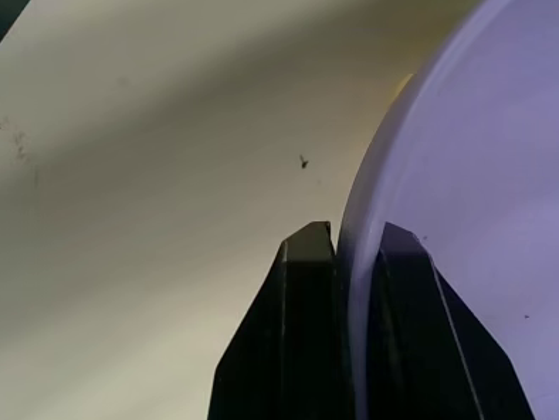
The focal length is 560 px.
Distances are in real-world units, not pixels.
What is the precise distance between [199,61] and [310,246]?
7.39 inches

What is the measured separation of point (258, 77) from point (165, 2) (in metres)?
0.052

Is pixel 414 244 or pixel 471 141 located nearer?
pixel 414 244

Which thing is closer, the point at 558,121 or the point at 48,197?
the point at 558,121

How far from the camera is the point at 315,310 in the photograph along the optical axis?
0.227ft

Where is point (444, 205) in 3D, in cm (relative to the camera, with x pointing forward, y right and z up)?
(11.5, 3.5, 0.1)

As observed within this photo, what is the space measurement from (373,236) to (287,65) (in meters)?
0.195

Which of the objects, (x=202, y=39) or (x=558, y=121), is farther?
(x=202, y=39)

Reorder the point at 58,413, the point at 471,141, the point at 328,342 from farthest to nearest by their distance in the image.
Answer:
the point at 58,413 → the point at 471,141 → the point at 328,342

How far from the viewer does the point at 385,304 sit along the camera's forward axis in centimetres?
7.1

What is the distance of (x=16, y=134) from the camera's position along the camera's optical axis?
0.233 meters

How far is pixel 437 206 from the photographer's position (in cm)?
11.5

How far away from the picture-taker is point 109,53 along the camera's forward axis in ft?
0.793

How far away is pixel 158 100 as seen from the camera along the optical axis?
0.800ft

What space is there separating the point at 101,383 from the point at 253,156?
0.365 feet

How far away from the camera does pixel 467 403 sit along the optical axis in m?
0.060

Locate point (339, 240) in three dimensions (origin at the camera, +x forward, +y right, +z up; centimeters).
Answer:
(8.0, 0.9, -0.4)

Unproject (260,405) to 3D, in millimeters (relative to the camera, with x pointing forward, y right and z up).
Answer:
(63, -2, -21)

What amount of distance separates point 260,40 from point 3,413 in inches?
7.29

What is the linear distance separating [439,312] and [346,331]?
13 millimetres

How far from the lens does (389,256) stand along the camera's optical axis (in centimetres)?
7.6

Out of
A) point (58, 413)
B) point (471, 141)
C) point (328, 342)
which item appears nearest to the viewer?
point (328, 342)

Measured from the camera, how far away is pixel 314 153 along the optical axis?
254 mm
